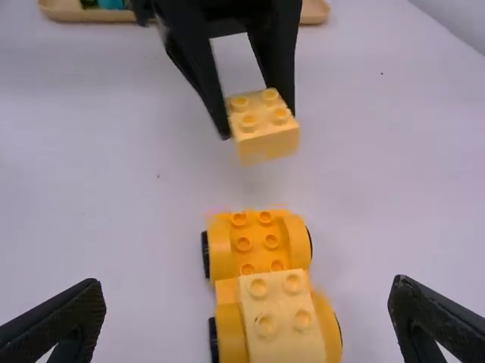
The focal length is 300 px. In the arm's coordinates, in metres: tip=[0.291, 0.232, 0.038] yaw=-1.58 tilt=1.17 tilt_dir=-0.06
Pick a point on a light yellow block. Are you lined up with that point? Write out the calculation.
Light yellow block: at (282, 325)
Going straight down, the gripper lands at: (235, 331)
Offset right in the picture ~ 0.020 m
Offset up in the picture ~ 0.001 m
Picture right, in the arm's axes = (cos(yaw), sin(yaw)) = (cos(-1.58), sin(-1.58)) = (-0.009, -1.000)
Picture up, in the arm's axes = (-sin(yaw), cos(yaw)) = (1.000, -0.009)
Move = offset right * picture right + offset up * picture up = 0.020 * (-0.009, -1.000) + 0.001 * (1.000, -0.009) = (0.001, -0.020) m
New position = tip + move = (0.291, 0.232) + (0.001, -0.020) = (0.292, 0.212) m
Length of the move = sqrt(0.001**2 + (-0.020)**2) = 0.02002 m
Lined up (within 0.02 m)? 0.02002 >= 0.02, so no
